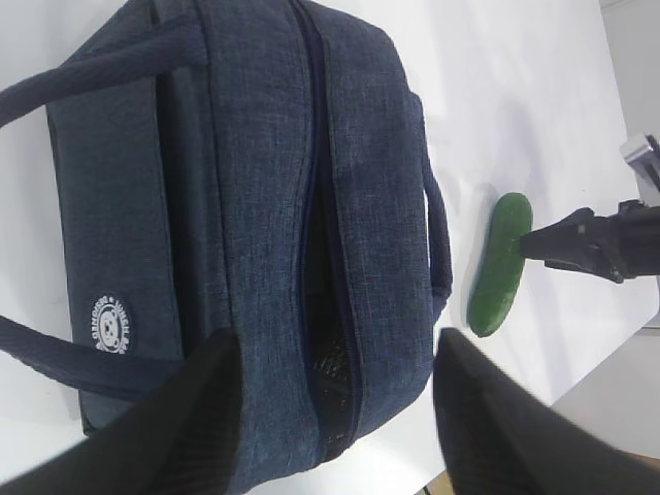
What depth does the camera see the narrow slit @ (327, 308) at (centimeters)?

Roughly 23.1 centimeters

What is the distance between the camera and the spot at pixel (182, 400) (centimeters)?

Roughly 8.5 centimeters

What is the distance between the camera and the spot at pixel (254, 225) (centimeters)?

Roughly 18.7 centimeters

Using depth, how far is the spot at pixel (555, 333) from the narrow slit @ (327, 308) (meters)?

Roughly 0.499 meters

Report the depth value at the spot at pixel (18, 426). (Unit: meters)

Roughly 0.300 meters

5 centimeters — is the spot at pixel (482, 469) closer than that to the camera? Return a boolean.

False

